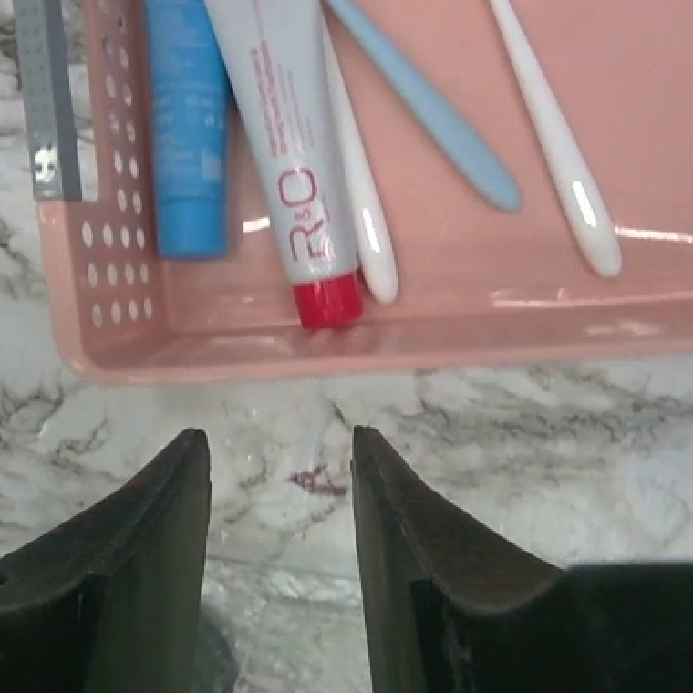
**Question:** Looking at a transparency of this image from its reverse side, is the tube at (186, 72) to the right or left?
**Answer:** right

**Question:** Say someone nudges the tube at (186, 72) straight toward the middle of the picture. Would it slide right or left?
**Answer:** right

